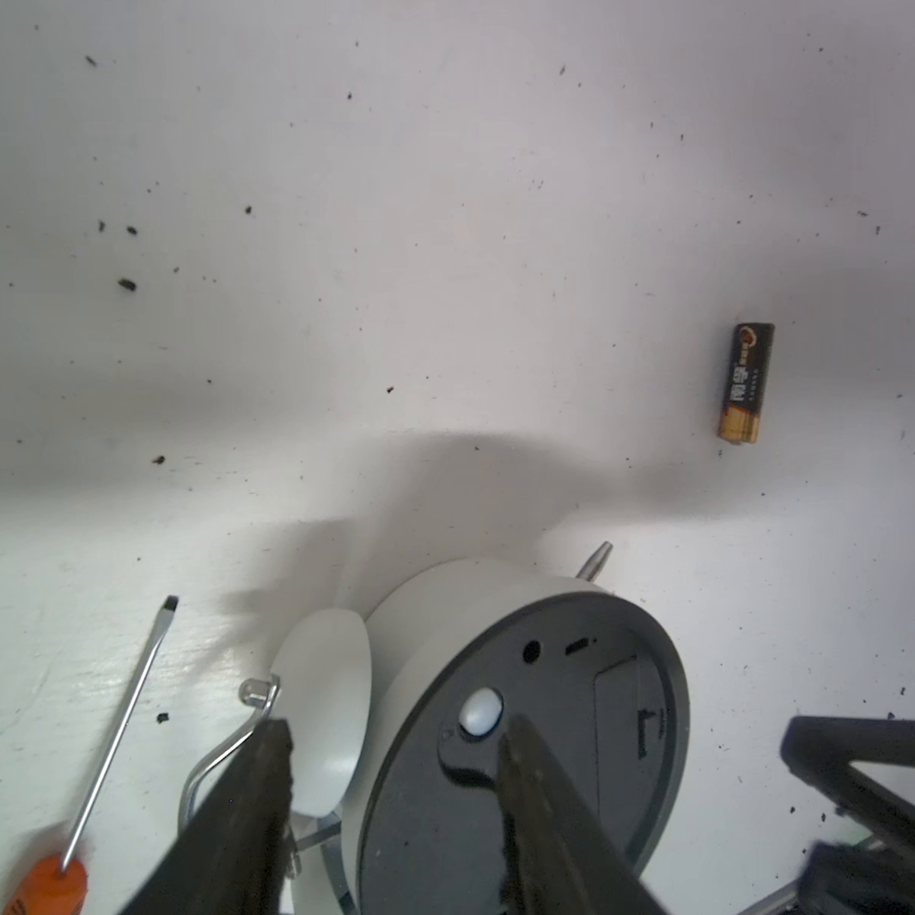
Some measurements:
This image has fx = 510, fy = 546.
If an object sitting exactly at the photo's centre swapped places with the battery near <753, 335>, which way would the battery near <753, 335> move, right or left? left
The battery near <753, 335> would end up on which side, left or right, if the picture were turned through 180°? left
